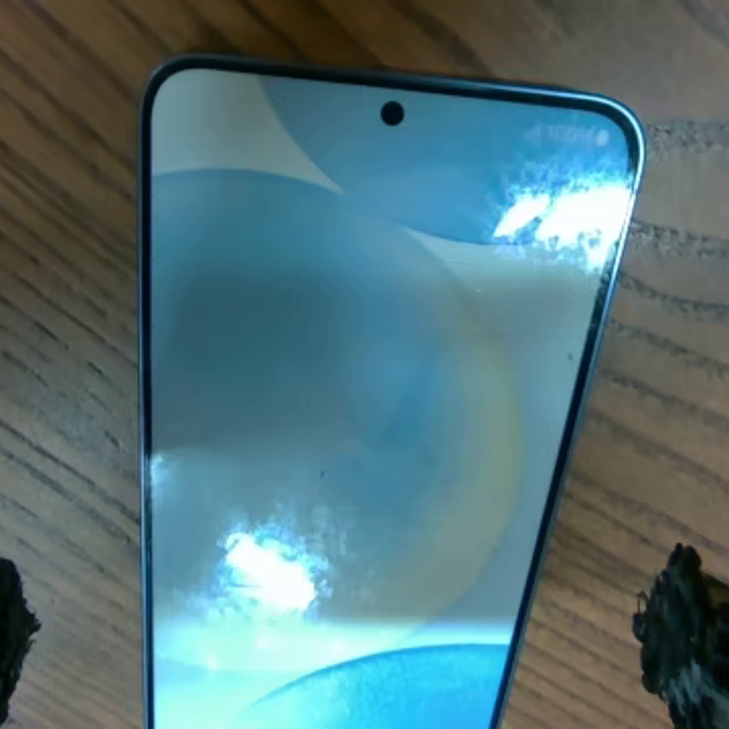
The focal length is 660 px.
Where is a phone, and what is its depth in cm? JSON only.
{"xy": [337, 638], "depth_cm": 13.0}
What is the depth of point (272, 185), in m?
0.10
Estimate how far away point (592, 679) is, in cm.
14.4
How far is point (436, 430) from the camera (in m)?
0.11
